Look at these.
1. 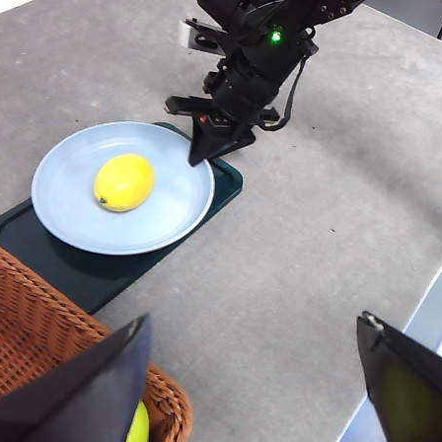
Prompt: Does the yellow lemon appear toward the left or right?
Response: Left

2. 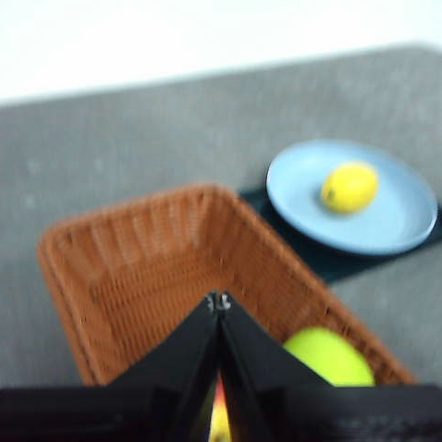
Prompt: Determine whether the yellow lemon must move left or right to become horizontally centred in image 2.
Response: Left

